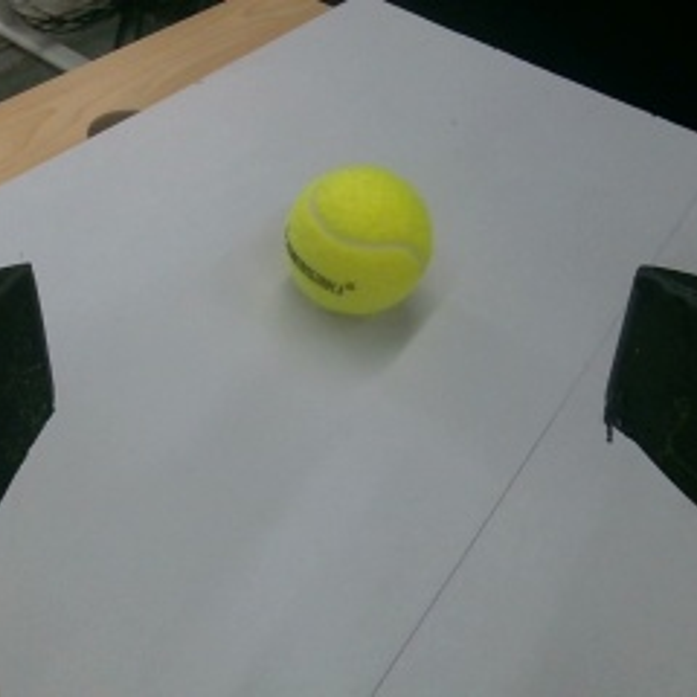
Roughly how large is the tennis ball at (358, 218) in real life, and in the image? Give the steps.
True size ≈ 6.2 cm
Opposite edges: (358, 166), (358, 312)
Apparent size = 312 − 166 = 146 px
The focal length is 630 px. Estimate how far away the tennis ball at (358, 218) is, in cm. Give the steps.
Distance = focal length × true size / apparent size = 630 × 6.2 / 146 = 26.8 cm
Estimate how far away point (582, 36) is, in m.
0.75
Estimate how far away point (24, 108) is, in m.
0.43
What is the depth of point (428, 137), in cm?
40.4
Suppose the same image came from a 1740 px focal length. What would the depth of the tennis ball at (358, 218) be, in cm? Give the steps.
Distance = focal length × true size / apparent size = 1740 × 6.2 / 146 = 73.9 cm
